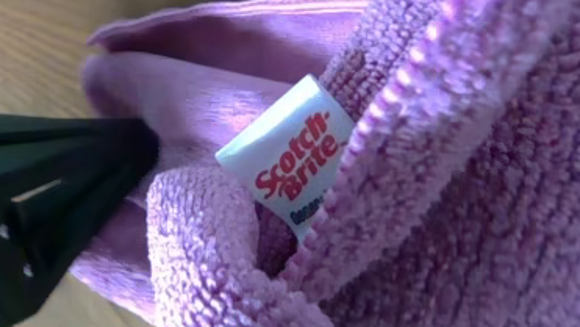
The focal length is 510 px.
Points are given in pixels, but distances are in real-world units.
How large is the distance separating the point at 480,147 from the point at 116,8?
166mm

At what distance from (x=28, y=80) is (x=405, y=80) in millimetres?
244

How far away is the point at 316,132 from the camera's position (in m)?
0.102

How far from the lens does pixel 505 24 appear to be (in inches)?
3.14

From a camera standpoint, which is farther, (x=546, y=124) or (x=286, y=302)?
(x=546, y=124)

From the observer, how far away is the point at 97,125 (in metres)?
0.171

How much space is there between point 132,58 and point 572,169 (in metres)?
0.136

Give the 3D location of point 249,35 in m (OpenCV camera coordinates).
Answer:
(-0.013, -0.039, 0.154)

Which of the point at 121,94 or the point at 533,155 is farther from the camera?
the point at 121,94

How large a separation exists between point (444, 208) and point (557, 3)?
46 mm

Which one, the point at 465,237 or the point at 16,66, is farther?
the point at 16,66

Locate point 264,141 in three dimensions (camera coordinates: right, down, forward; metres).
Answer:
(-0.005, -0.004, 0.103)

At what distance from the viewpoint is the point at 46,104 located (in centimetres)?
25.4

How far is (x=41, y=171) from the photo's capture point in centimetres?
15.3

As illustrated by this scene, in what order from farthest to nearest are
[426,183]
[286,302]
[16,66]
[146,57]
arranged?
[16,66] > [146,57] > [426,183] > [286,302]

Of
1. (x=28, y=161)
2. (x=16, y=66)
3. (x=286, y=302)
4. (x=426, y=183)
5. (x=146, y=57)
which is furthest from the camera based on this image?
(x=16, y=66)

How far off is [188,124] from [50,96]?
126mm

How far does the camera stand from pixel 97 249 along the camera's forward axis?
0.604 ft

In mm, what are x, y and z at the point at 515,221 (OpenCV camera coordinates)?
(45, 11, 107)

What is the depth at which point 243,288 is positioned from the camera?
0.236 feet

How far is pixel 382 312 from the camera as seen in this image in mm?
115

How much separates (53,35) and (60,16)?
0.037 ft

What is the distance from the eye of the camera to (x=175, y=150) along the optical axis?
7.00 inches
